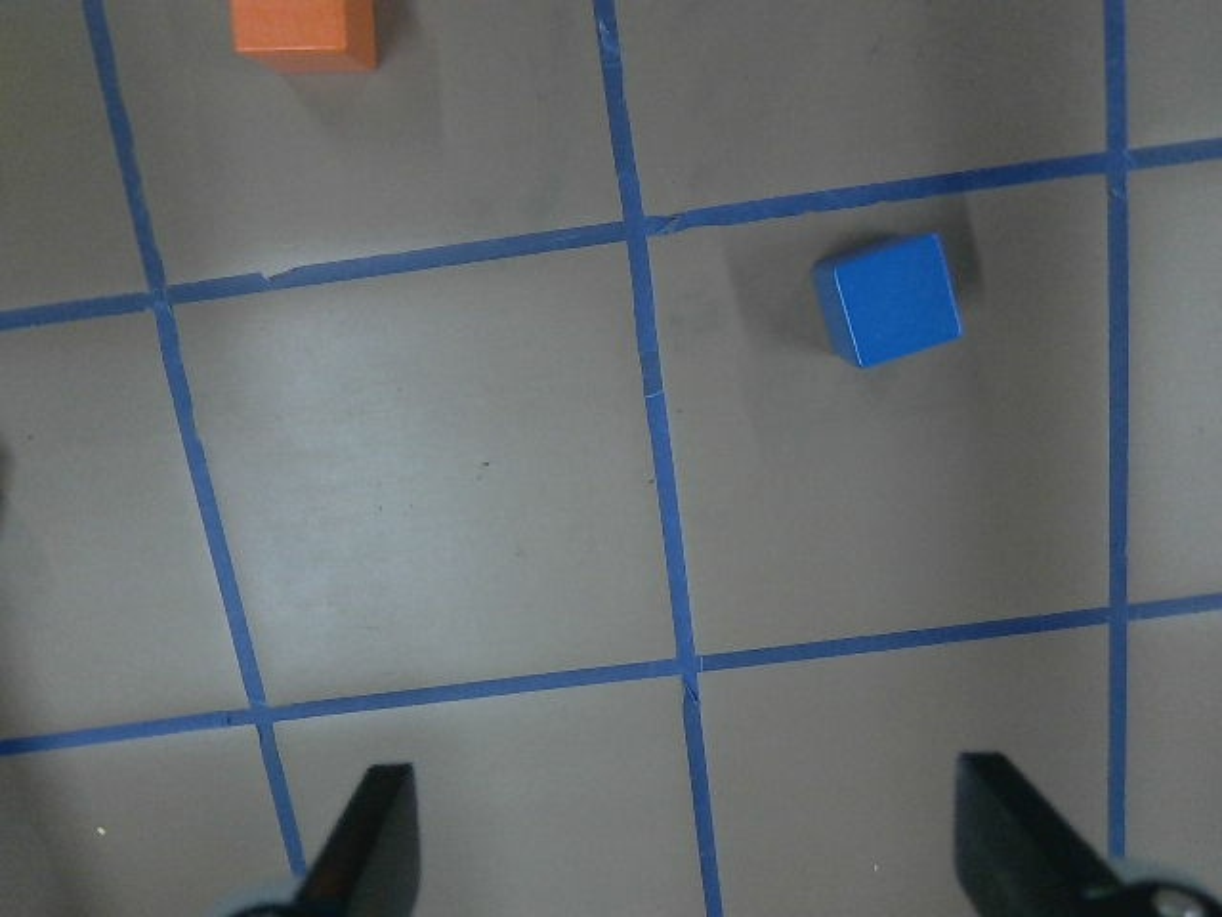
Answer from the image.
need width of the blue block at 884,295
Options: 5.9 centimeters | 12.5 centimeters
5.9 centimeters
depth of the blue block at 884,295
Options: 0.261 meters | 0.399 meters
0.399 meters
